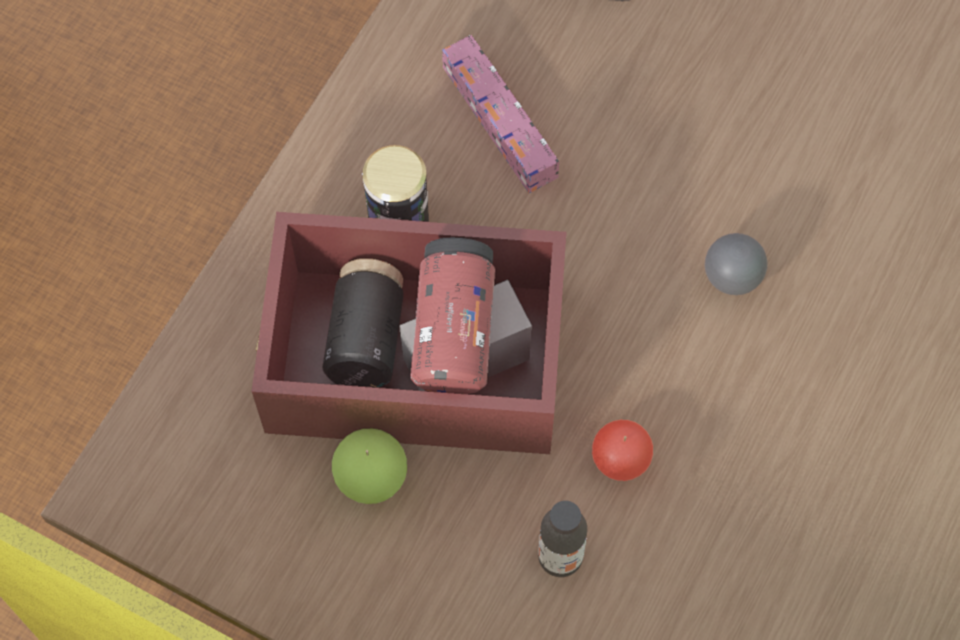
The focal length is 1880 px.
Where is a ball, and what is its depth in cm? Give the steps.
Location: (736, 264)
Opposite edges: (705, 264), (767, 264)
Size in pixels = 767 − 705 = 62 px
Real size ≈ 6.5 cm
Distance from the camera = focal length × real size ÷ size in pixels = 1880 × 6.5 ÷ 62 = 197.1 cm
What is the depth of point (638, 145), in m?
2.104
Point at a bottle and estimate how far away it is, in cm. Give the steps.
Location: (562, 539)
Opposite edges: (540, 536), (585, 541)
Size in pixels = √((585 − 540)² + (541 − 536)²) = 45 px
Real size ≈ 4.4 cm
Distance from the camera = focal length × real size ÷ size in pixels = 1880 × 4.4 ÷ 45 = 183.8 cm
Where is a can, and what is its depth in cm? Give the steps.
Location: (396, 185)
Opposite edges: (392, 145), (397, 219)
Size in pixels = √((397 − 392)² + (219 − 145)²) = 74 px
Real size ≈ 7.7 cm
Distance from the camera = focal length × real size ÷ size in pixels = 1880 × 7.7 ÷ 74 = 195.6 cm
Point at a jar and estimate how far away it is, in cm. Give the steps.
Location: (364, 324)
Opposite edges: (355, 386), (373, 259)
Size in pixels = √((373 − 355)² + (386 − 259)²) = 128 px
Real size ≈ 13.5 cm
Distance from the camera = focal length × real size ÷ size in pixels = 1880 × 13.5 ÷ 128 = 198.3 cm
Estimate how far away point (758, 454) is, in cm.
195.7
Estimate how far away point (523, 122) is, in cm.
207.1
